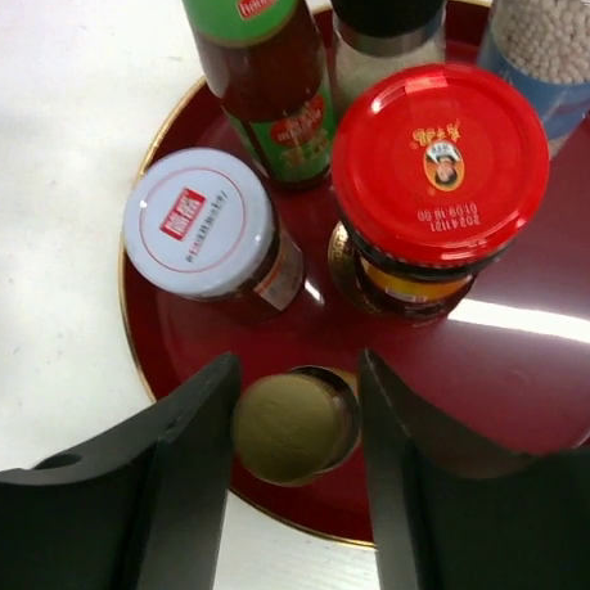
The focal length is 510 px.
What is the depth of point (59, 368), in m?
0.307
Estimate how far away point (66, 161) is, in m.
0.332
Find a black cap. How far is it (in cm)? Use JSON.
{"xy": [382, 10], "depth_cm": 19.3}
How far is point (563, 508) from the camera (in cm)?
3.2
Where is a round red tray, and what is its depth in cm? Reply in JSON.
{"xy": [564, 350], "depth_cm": 26.6}
